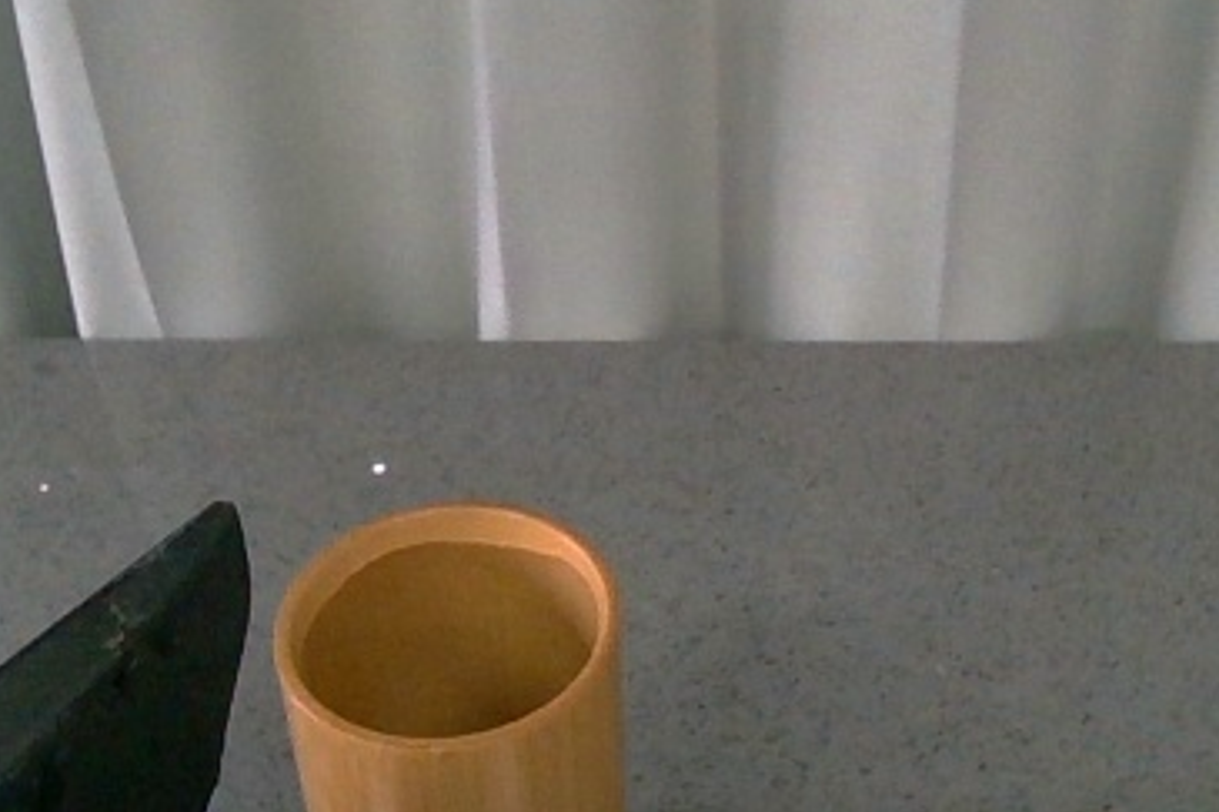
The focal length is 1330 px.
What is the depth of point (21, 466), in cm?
57.2
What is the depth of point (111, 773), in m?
0.081
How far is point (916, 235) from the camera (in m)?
0.619
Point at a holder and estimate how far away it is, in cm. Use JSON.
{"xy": [452, 806], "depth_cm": 29.0}
